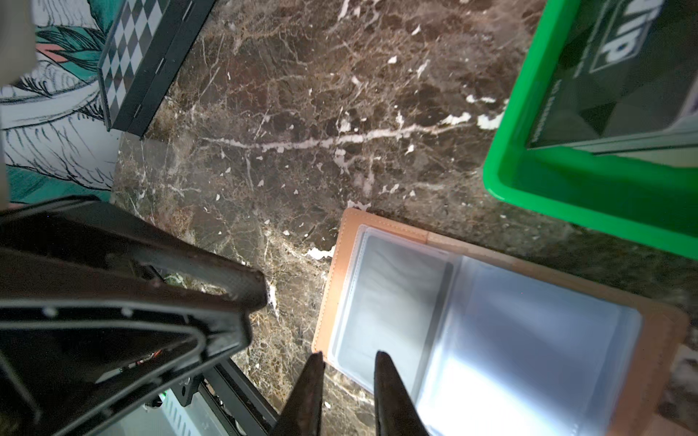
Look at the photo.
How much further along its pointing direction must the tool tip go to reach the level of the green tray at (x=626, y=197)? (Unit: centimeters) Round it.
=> Around 4 centimeters forward.
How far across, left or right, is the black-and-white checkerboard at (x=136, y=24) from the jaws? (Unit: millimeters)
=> Close to 255 millimeters to the left.
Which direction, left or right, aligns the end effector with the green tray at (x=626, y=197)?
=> Right, that's it.
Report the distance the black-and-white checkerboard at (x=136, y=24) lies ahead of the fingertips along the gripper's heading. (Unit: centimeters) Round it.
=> 32 centimeters ahead.
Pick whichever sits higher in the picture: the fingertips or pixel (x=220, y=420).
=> The fingertips are higher in the picture.
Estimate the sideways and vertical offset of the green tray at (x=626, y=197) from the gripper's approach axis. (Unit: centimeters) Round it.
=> It's 12 centimeters to the right and 5 centimeters up.
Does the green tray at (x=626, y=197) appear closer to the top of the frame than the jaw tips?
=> Yes.
